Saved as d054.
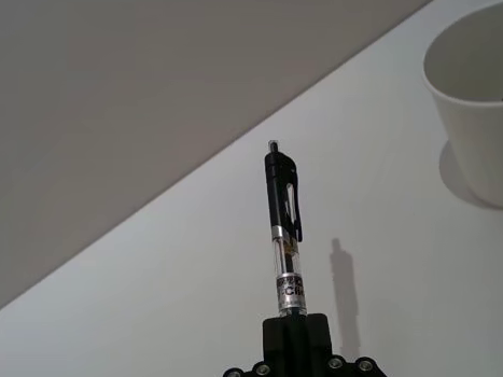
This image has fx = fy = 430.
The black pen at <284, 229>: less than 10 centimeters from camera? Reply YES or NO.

NO.

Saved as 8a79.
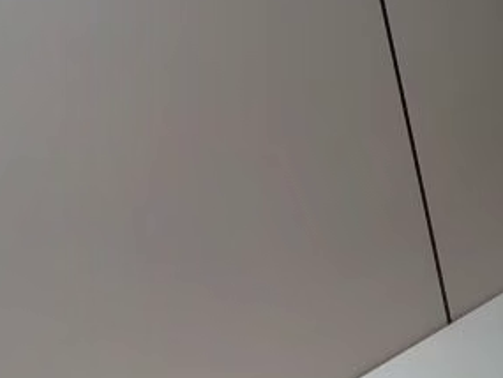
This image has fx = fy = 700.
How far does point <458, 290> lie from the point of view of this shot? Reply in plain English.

It's about 64.5 centimeters away.

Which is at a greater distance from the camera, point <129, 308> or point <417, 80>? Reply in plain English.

My answer is point <417, 80>.

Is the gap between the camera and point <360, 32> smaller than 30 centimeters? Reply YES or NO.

NO.

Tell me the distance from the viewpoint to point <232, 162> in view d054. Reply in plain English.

44.9 centimeters, roughly.

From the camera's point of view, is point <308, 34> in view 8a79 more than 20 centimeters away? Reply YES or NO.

YES.

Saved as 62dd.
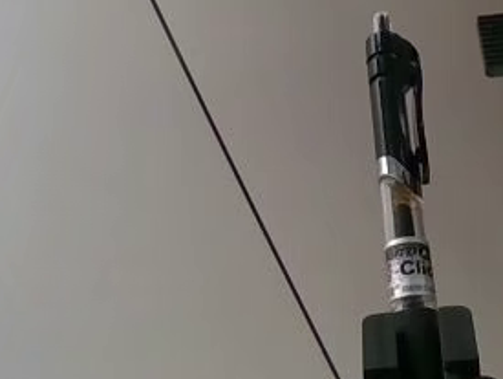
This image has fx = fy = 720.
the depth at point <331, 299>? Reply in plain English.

Roughly 62.6 centimeters.

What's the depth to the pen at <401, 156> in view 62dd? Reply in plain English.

Approximately 18.5 centimeters.

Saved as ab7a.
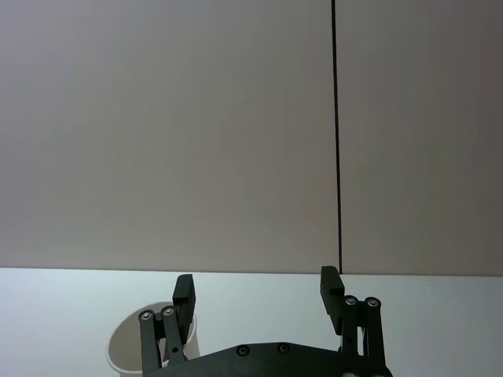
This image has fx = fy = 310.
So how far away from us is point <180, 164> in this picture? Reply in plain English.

Roughly 49.5 centimeters.

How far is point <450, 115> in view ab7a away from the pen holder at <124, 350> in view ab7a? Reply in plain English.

I get 46.8 centimeters.

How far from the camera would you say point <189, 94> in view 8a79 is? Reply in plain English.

That's 49.7 centimeters.

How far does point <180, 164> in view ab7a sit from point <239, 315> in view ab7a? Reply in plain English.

Approximately 25.5 centimeters.

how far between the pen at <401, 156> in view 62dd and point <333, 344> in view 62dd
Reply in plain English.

approx 45.6 centimeters

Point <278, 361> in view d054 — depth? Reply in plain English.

It's 15.5 centimeters away.

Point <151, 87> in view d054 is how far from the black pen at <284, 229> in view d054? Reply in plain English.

Roughly 28.0 centimeters in a straight line.

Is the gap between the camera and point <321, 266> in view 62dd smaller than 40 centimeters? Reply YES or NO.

NO.

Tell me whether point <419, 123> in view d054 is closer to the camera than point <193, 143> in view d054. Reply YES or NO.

YES.

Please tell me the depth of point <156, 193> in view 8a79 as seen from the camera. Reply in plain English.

Point <156, 193> in view 8a79 sits about 49.7 centimeters away.

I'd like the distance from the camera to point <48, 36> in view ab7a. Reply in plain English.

Approximately 43.8 centimeters.

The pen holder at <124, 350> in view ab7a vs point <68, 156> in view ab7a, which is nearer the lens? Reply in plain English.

The pen holder at <124, 350> in view ab7a.

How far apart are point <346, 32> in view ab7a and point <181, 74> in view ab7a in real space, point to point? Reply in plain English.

Roughly 22.0 centimeters.

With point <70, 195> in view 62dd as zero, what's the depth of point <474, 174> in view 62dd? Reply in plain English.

by 22.3 centimeters

